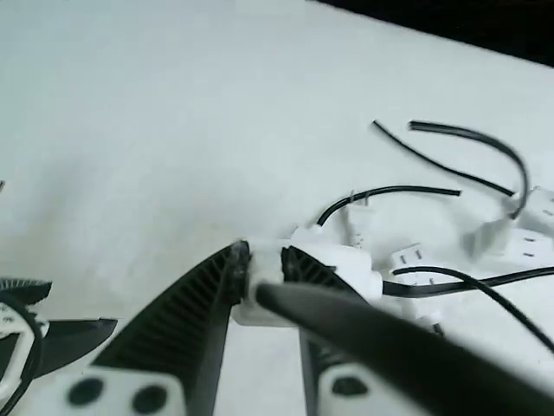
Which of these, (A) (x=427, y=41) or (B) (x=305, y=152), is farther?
(A) (x=427, y=41)

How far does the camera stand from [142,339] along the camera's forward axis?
0.089m

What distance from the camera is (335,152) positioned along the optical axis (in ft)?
1.191

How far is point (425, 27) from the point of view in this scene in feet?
1.475

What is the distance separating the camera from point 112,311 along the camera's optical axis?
314 mm

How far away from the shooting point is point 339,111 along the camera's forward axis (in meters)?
0.385

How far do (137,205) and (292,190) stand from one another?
14.3 centimetres

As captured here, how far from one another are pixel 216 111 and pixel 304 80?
97 millimetres

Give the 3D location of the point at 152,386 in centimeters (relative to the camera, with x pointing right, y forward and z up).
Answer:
(-2.2, 7.4, -3.4)

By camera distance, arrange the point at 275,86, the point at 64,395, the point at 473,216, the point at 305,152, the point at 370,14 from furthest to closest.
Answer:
1. the point at 370,14
2. the point at 275,86
3. the point at 305,152
4. the point at 473,216
5. the point at 64,395

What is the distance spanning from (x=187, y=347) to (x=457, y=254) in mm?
271

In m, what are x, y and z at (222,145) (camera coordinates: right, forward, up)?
(-0.048, 0.384, 0.056)

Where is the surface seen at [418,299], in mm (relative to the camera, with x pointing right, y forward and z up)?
(102, 275, -67)

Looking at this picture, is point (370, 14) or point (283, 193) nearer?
point (283, 193)

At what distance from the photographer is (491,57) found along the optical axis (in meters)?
0.393

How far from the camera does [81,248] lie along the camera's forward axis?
34.6cm

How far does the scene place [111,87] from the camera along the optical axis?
0.442 metres

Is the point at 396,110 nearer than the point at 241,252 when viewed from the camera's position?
No

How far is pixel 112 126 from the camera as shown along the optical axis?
41.4 cm

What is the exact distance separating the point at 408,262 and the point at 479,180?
0.348 feet

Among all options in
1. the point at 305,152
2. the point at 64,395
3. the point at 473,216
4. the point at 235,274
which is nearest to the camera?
the point at 64,395

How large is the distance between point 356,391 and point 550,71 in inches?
16.77

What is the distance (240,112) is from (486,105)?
235 mm
